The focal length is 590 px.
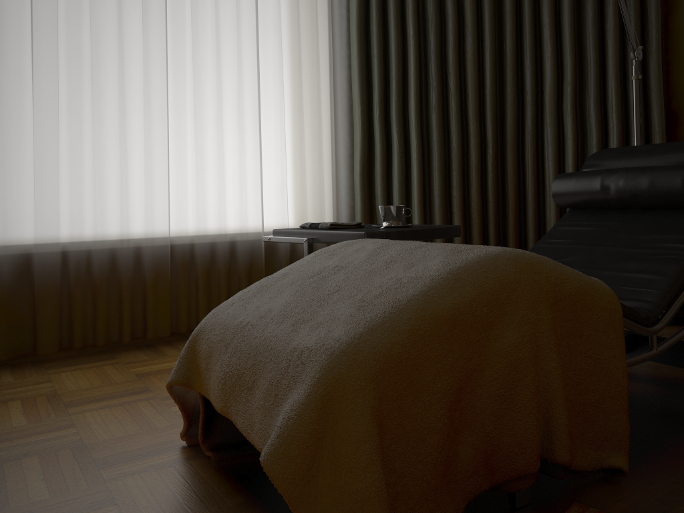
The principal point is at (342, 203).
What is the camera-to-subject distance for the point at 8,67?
232 centimetres

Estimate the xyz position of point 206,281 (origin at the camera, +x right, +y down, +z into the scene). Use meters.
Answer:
(-0.63, 0.36, 2.73)

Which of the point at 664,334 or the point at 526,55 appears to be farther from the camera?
the point at 526,55

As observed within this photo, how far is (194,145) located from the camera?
2729 millimetres

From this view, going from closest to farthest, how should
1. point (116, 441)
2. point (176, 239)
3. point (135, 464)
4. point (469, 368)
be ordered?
point (469, 368) → point (135, 464) → point (116, 441) → point (176, 239)

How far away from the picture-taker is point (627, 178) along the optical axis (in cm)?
191

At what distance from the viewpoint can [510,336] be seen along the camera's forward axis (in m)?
1.14

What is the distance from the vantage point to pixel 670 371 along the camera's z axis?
80.5 inches

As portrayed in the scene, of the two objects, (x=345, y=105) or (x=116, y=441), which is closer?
(x=116, y=441)

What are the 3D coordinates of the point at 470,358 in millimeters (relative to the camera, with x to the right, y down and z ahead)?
(240, 290, 1103)

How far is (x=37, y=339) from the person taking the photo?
235cm

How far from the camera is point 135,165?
8.52 ft

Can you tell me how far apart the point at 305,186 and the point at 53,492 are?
192 centimetres

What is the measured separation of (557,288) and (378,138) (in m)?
1.91

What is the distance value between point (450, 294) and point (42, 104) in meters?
1.97

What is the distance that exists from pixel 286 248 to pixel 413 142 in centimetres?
84

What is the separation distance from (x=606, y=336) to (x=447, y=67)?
6.45 ft

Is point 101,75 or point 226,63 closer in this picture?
point 101,75

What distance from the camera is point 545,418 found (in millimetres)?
1174

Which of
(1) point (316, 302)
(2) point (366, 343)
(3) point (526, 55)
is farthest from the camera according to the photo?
(3) point (526, 55)

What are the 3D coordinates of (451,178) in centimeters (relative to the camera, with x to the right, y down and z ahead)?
(56, -13, 300)

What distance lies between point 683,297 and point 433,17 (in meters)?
1.92

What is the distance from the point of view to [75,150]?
8.01 ft
